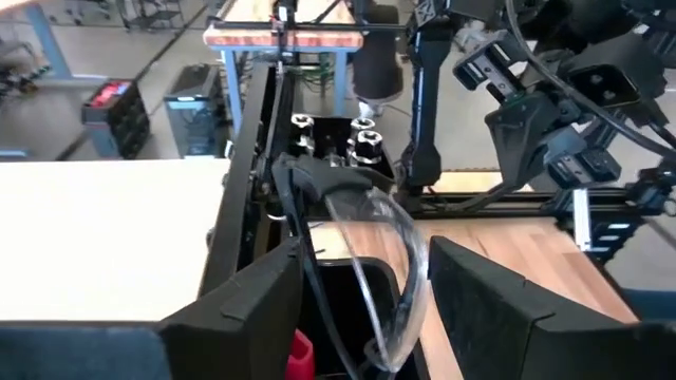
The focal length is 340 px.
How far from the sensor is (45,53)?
299.2 cm

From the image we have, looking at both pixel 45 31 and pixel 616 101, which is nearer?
pixel 616 101

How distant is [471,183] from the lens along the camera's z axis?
884mm

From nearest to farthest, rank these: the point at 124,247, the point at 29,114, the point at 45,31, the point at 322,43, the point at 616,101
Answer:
the point at 616,101, the point at 124,247, the point at 322,43, the point at 29,114, the point at 45,31

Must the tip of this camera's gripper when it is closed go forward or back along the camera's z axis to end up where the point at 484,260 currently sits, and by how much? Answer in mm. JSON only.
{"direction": "back", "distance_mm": 22}

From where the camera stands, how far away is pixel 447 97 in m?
3.257

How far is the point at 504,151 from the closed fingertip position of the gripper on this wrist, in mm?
242

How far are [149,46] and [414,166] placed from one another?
3979 mm

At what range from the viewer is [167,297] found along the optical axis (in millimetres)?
636

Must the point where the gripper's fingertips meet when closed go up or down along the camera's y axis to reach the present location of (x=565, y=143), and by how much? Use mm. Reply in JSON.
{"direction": "up", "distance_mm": 63}

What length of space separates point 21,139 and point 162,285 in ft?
8.425

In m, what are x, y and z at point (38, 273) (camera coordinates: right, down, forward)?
(-0.588, 0.158, 0.660)

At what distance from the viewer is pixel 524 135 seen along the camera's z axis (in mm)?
292

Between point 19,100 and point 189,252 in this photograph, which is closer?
point 189,252

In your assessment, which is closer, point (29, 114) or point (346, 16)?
point (346, 16)

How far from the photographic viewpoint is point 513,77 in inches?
11.88

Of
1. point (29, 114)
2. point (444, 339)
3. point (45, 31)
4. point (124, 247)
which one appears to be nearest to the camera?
point (444, 339)

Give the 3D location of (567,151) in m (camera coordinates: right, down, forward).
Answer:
(0.202, -0.037, 0.301)

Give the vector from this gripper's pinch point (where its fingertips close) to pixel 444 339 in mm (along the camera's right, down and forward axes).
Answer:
(163, 224, 457)

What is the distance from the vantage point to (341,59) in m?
1.815

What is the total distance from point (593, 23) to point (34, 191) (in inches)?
44.52

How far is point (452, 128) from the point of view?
2.782 m

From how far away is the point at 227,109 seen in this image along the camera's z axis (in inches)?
82.90

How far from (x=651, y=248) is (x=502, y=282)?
95.36 inches

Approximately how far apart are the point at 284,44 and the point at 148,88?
1856 millimetres

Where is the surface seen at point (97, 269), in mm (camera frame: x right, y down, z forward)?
(-483, 153, 676)

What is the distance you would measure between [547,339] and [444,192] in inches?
31.91
